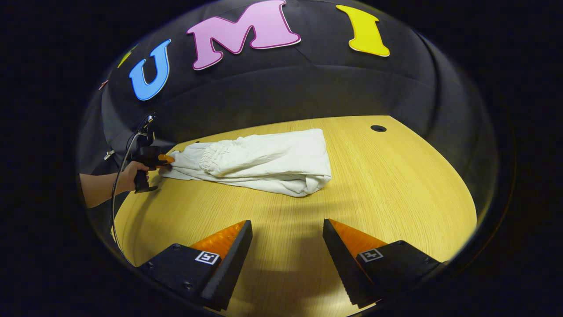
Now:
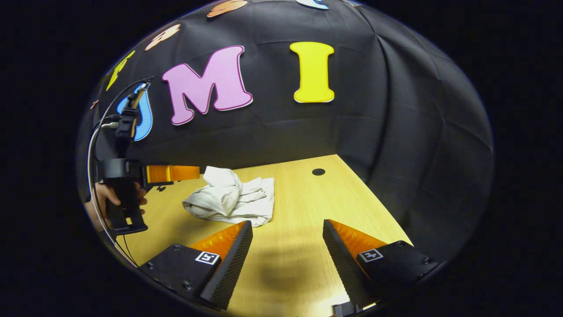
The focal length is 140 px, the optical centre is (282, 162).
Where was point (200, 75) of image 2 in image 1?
moved
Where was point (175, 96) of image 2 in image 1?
moved
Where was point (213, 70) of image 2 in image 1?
moved
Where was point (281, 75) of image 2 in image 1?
moved
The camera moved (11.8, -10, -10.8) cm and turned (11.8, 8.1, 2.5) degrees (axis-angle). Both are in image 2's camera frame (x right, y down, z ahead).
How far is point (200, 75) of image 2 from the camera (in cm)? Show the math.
Same point in image 1: it moved, so can't triangulate
Estimated depth ≈ 14.9 cm
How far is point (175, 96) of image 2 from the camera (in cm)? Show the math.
Same point in image 1: it moved, so can't triangulate
Estimated depth ≈ 15.4 cm
